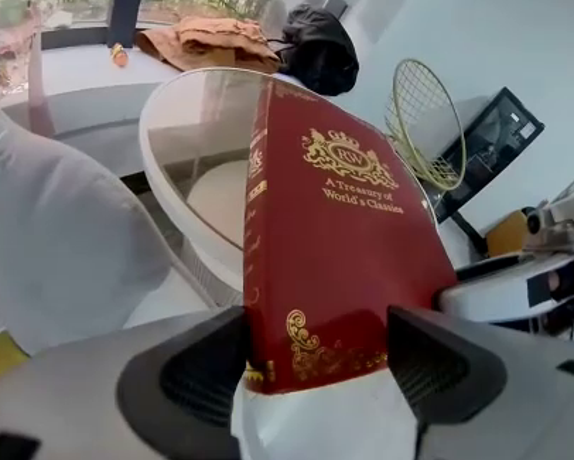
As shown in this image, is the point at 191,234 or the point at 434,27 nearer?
the point at 191,234

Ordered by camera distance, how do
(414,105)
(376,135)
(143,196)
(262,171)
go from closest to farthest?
(262,171)
(376,135)
(143,196)
(414,105)

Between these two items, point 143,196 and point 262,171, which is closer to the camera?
point 262,171

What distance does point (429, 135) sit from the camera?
1.492 m

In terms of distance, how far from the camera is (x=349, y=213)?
112mm

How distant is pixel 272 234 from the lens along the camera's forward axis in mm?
99

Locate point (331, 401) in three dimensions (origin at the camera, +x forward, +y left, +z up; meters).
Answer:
(0.511, -0.108, -0.479)

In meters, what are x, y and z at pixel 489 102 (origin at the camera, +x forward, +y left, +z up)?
(0.883, -1.305, 0.819)

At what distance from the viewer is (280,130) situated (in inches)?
4.74

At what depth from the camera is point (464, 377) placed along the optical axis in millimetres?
40

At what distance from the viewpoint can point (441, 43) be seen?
1.055m

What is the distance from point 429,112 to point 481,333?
2.032 meters

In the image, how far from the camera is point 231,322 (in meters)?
0.073

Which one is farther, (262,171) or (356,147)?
(356,147)

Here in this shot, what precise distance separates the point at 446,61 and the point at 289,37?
1468mm

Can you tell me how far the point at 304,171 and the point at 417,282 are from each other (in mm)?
92

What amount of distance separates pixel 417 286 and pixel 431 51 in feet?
6.793

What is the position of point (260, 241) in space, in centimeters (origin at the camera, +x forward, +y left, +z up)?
(9.8, 1.2, -0.5)

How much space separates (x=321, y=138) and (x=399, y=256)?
8.7cm

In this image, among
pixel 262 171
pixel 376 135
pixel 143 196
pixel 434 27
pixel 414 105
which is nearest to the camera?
pixel 262 171

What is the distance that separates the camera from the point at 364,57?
0.803m

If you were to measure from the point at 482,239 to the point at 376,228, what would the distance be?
229.9cm

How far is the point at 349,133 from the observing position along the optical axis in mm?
138
